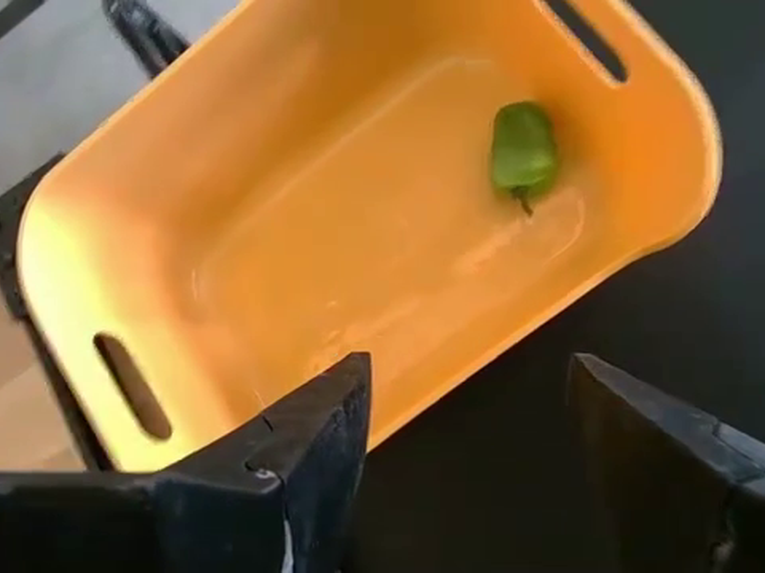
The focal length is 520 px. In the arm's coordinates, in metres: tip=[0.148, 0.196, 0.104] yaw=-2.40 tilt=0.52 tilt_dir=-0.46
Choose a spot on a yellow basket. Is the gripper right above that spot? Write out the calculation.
Yellow basket: at (271, 229)
Going straight down, the gripper lands at: (499, 370)
Offset right in the image ≈ -0.106 m
Offset up in the image ≈ 0.067 m
Image right, in the arm's axes = (cos(yaw), sin(yaw)) = (cos(-2.40), sin(-2.40)) = (-0.737, -0.675)
Image up, in the arm's axes = (-sin(yaw), cos(yaw)) = (0.675, -0.737)
Move = offset right × image right + offset up × image up = -0.106 × (-0.737, -0.675) + 0.067 × (0.675, -0.737) = (0.123, 0.022) m
New position = tip + move = (0.148, 0.196) + (0.123, 0.022) = (0.271, 0.218) m
Distance to move = √(0.123² + 0.022²) = 0.125 m
Lined up (within 0.02 m)? 0.125 ≥ 0.02, so no
